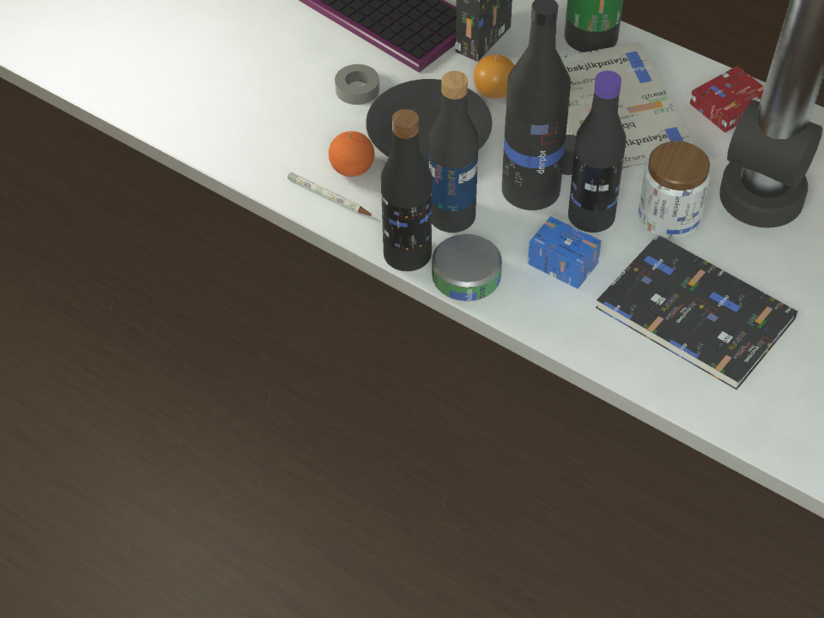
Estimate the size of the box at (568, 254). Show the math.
Physical size ≈ 8.4 cm
Endpoints: (533, 237), (595, 267)
Apparent size = √((595 − 533)² + (267 − 237)²) = 69 px
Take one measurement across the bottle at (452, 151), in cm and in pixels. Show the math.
Physical size ≈ 5.9 cm
Endpoints: (428, 151), (477, 151)
Apparent size = 477 − 428 = 49 px
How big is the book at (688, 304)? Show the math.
Physical size ≈ 20.0 cm
Endpoints: (626, 268), (768, 351)
Apparent size = √((768 − 626)² + (351 − 268)²) = 164 px
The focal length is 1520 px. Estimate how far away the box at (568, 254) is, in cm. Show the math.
Distance = focal length × physical size ÷ apparent size = 1520 × 8.4 ÷ 69 = 185.0 cm
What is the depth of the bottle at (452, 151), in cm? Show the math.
Distance = focal length × physical size ÷ apparent size = 1520 × 5.9 ÷ 49 = 183.0 cm
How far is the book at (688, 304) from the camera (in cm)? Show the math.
Distance = focal length × physical size ÷ apparent size = 1520 × 20.0 ÷ 164 = 185.4 cm
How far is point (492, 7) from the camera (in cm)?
207.8
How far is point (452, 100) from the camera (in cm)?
176.5
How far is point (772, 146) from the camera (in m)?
1.837
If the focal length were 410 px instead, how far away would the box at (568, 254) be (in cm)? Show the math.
Distance = focal length × physical size ÷ apparent size = 410 × 8.4 ÷ 69 = 49.9 cm
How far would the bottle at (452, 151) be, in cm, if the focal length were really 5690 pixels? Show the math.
Distance = focal length × physical size ÷ apparent size = 5690 × 5.9 ÷ 49 = 685.1 cm
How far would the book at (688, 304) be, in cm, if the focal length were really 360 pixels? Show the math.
Distance = focal length × physical size ÷ apparent size = 360 × 20.0 ÷ 164 = 43.9 cm
